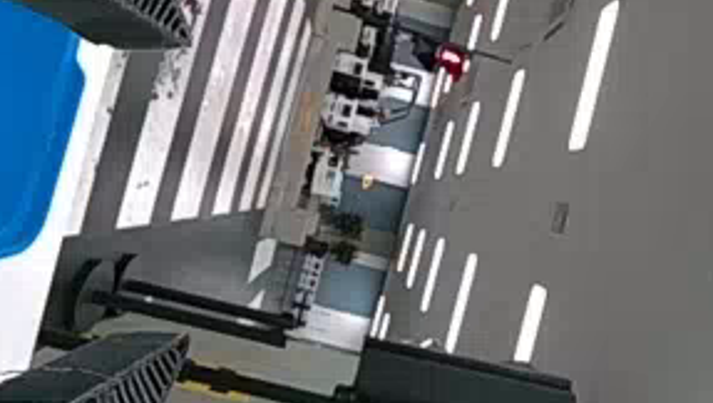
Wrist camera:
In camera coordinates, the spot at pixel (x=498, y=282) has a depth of 520 cm.
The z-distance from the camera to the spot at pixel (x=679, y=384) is 236 cm.
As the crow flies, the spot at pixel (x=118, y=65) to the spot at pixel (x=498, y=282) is 411 cm.
